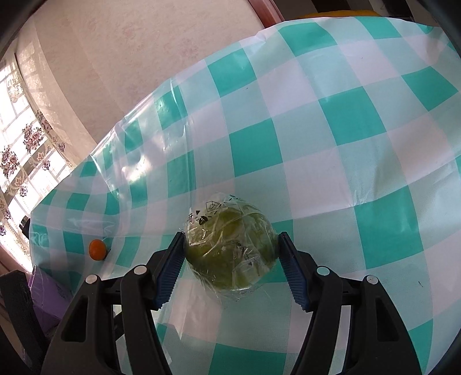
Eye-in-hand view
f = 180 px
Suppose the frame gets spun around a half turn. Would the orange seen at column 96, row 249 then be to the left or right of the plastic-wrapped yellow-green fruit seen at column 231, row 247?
Right.
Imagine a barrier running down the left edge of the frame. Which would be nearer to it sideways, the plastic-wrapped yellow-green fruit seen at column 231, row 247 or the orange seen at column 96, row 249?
The orange.
